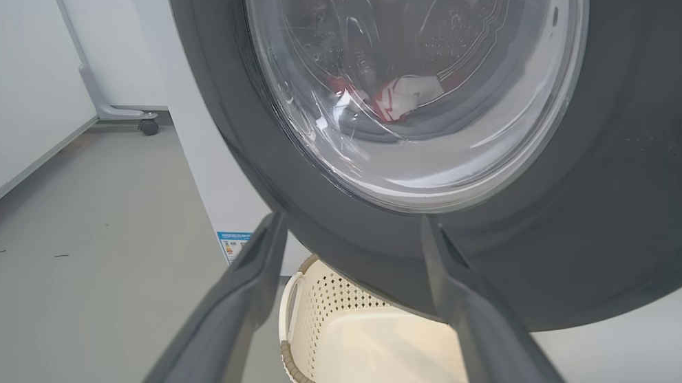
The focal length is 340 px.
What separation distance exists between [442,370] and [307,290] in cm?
22.7

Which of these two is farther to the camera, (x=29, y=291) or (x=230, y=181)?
(x=29, y=291)

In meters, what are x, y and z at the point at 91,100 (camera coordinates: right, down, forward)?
(-0.791, -0.289, 1.078)

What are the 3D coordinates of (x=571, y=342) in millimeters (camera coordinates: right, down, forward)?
(355, 233, 486)

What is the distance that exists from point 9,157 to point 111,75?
0.37 metres

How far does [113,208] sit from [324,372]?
68.2 centimetres

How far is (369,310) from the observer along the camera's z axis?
1.784ft

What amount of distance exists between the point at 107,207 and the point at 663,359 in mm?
1145

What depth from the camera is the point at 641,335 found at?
19.13 inches

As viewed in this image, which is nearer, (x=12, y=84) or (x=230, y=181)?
(x=230, y=181)

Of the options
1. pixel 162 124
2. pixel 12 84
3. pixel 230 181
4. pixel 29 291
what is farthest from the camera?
pixel 162 124

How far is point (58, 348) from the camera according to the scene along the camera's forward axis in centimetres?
54.1

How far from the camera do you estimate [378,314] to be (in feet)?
1.79

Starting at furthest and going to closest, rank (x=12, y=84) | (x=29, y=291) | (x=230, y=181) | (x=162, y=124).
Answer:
(x=162, y=124) > (x=12, y=84) > (x=29, y=291) > (x=230, y=181)

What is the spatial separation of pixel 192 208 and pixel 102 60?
0.60m

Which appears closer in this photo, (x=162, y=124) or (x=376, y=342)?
(x=376, y=342)

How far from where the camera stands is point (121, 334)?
55.7cm

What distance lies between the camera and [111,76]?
1.04 meters

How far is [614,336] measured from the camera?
489 mm

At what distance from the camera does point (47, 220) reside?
0.82 meters

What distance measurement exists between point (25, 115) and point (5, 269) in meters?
0.41

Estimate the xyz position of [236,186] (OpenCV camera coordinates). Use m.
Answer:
(-0.145, -0.005, 0.473)

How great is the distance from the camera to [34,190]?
36.30 inches
